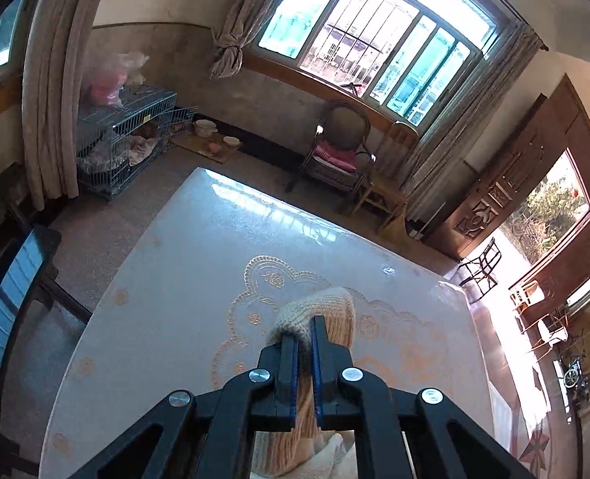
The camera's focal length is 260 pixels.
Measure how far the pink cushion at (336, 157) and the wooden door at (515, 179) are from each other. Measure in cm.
about 201.9 cm
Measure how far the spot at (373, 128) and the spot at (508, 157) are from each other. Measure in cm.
about 143.9 cm
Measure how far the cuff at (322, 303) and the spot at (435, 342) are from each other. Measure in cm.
about 56.8 cm
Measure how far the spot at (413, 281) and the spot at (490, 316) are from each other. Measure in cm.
about 284.3 cm
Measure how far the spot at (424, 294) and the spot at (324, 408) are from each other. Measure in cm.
about 67.9 cm
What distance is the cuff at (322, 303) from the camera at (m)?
about 0.116 m
